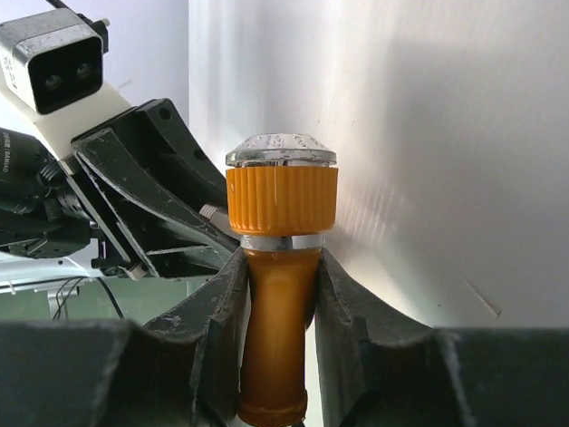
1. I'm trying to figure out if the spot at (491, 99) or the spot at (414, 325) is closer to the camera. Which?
spot at (414, 325)
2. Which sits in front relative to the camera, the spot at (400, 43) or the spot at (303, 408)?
spot at (303, 408)
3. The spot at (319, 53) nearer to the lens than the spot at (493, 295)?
No.
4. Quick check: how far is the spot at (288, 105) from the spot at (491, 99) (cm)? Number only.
14.9
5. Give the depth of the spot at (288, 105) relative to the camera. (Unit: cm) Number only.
23.0
